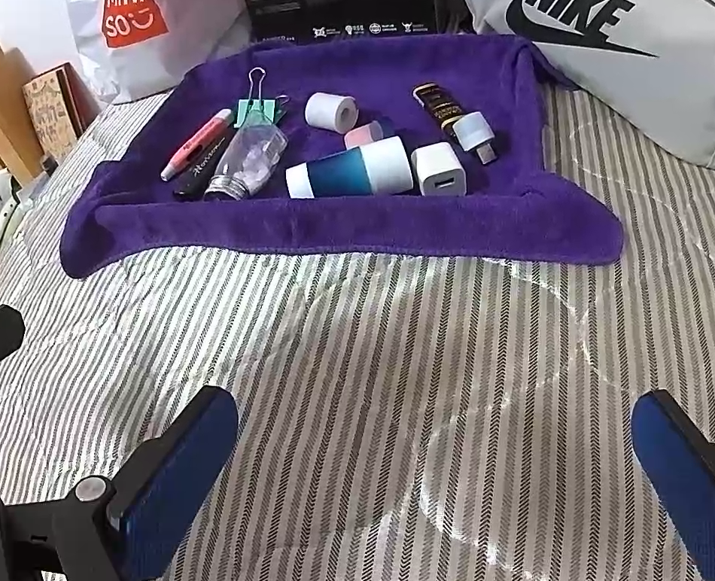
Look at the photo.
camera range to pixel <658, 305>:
21.5 centimeters
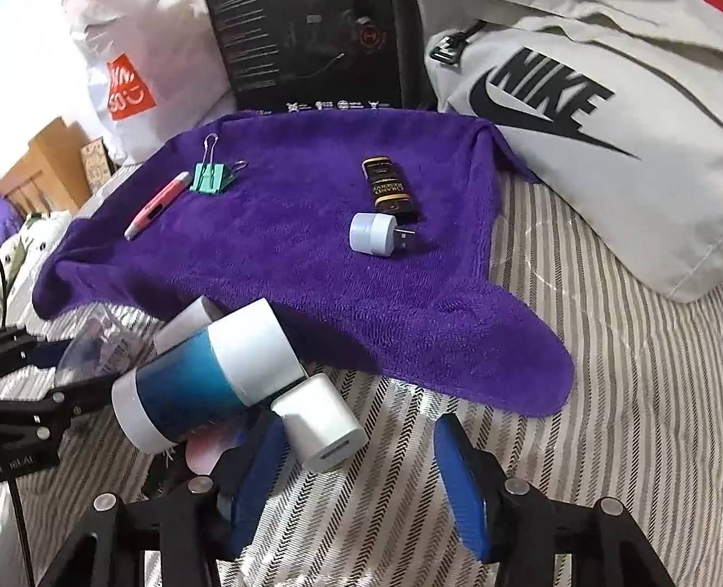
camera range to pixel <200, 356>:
11.2 centimeters
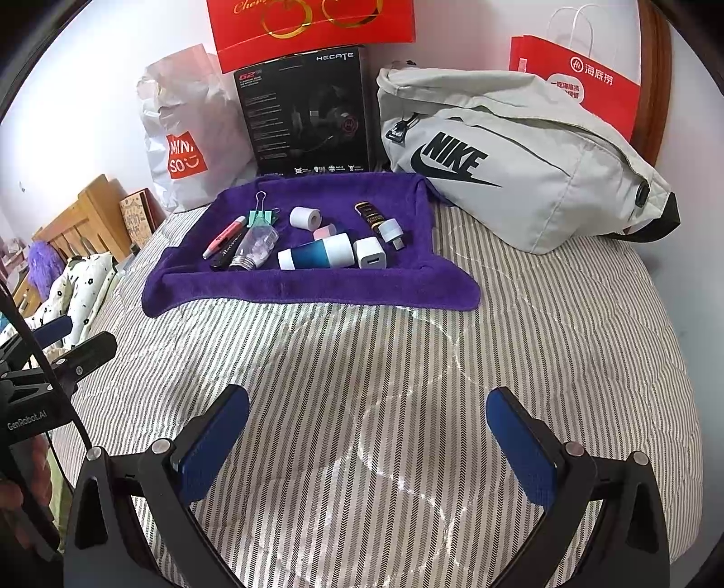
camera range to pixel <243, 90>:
32.0 centimeters
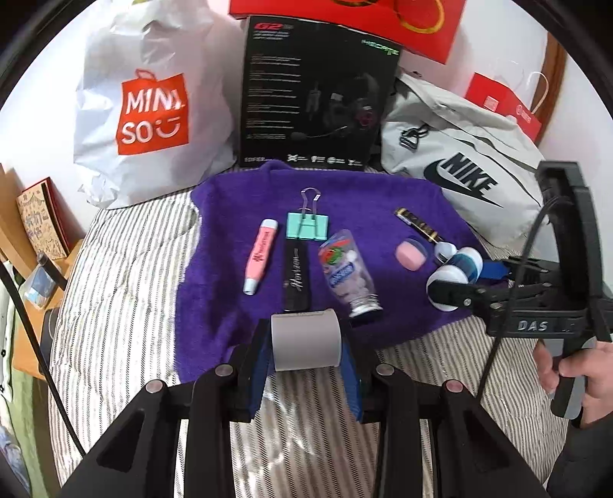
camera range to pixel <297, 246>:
23.1 centimeters
